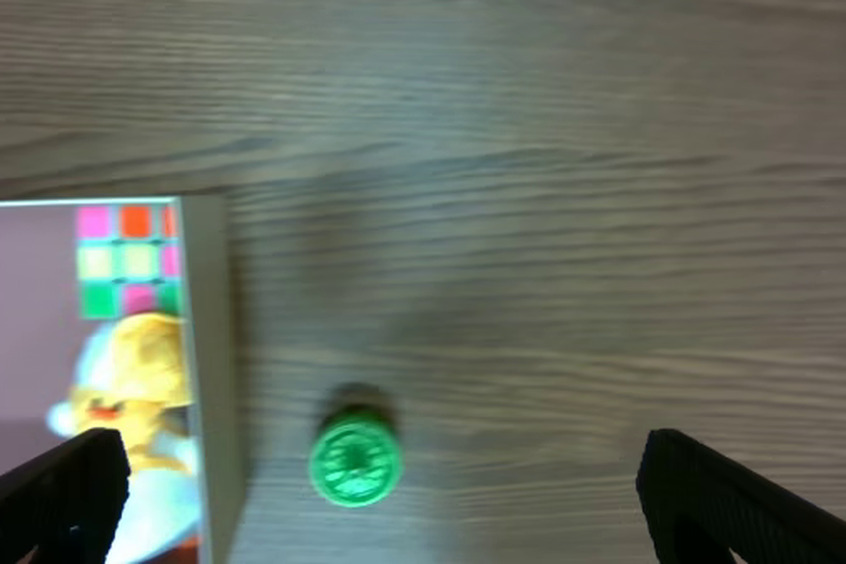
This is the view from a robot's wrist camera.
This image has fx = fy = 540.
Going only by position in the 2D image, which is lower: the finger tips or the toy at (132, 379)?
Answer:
the finger tips
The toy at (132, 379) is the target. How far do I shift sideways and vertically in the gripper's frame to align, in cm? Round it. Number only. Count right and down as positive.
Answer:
-11, 8
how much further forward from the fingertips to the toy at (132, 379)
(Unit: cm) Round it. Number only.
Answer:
13
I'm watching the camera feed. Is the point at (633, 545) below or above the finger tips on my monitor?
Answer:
below
